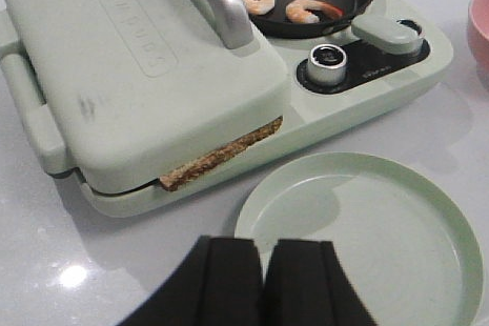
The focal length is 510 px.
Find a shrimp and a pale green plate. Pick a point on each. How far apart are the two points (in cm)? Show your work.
Shrimp: pixel (298, 9), depth ≈ 49.9 cm
Pale green plate: pixel (405, 241), depth ≈ 40.9 cm
Difference in the image plane ≈ 22.4 cm
Depth difference = 49.9 − 40.9 = 9.0 cm
Straight-line distance = √(difference in the image plane² + depth difference²) = √(22.4² + 9.0²) = 24.1 cm
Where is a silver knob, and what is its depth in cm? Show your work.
Location: (327, 59)
Opposite edges: (326, 44), (326, 85)
Apparent span = 85 − 44 = 41 px
Physical span ≈ 3.7 cm
Distance = focal length × physical span / apparent span = 510 × 3.7 / 41 = 46.0 cm
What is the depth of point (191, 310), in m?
0.09
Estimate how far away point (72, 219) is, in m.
0.42
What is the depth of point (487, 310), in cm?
38.3
